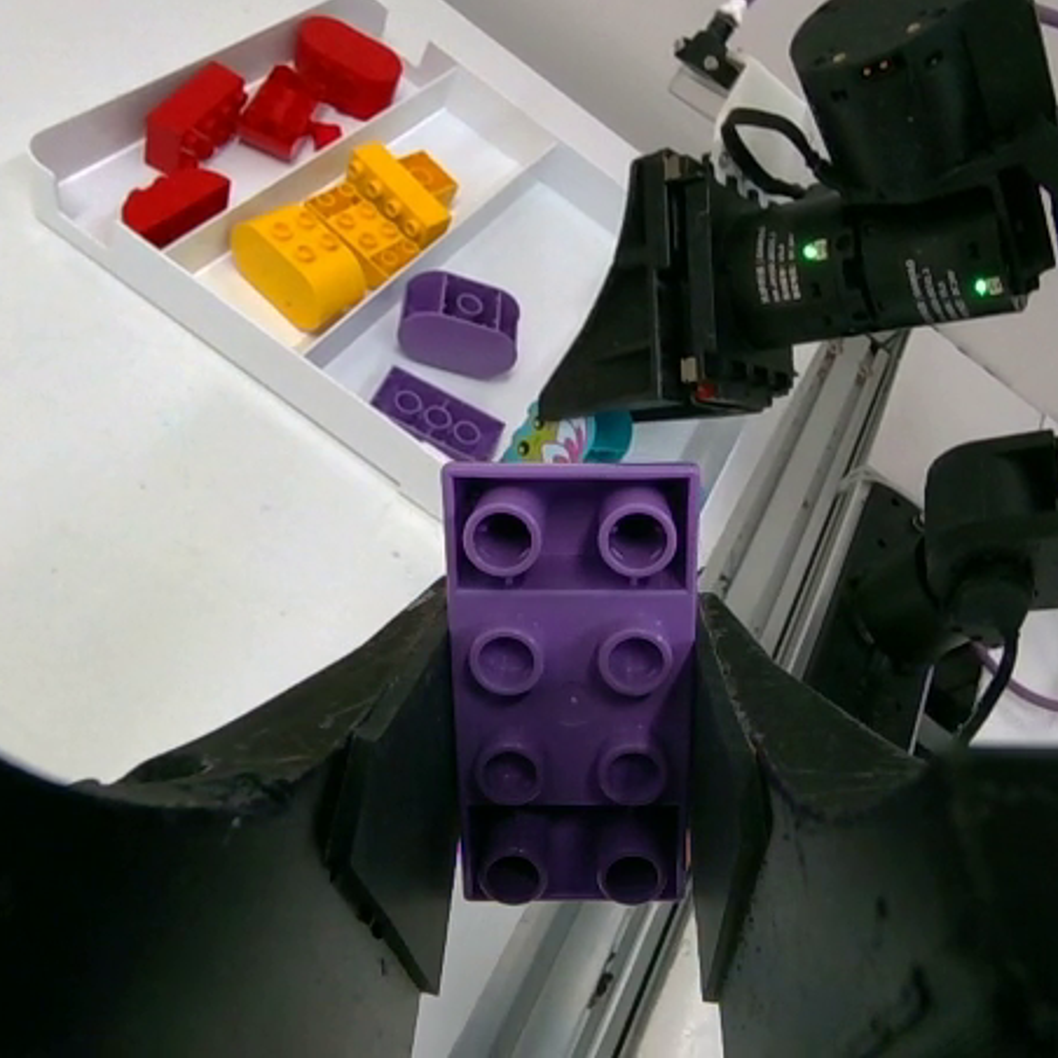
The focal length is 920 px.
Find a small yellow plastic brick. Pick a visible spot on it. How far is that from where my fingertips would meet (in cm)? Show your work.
Where the fingertips would meet: at (578, 607), depth ≈ 14.9 cm
Small yellow plastic brick: at (291, 256), depth ≈ 44.3 cm
Ahead = object depth − fingertip depth = 44.3 − 14.9 = 29.4 cm
Right of the fingertips ≈ -15.1 cm
Down from the fingertips ≈ -13.7 cm
Distance = √(ahead² + right² + down²) = √(29.4² + (-15.1)² + (-13.7)²) = 35.8 cm
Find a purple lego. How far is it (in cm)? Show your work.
Pixel: (572, 555)
Opposite edges: (572, 466), (572, 897)
Apparent span = 897 − 466 = 431 px
Actual span ≈ 5.9 cm
Depth = focal length × actual span / apparent span = 920 × 5.9 / 431 = 12.6 cm
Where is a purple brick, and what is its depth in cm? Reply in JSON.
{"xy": [462, 431], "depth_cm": 46.3}
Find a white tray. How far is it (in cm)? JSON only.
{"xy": [534, 209], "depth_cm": 59.8}
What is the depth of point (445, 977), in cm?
35.9
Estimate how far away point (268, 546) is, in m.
0.411
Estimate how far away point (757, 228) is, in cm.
35.6
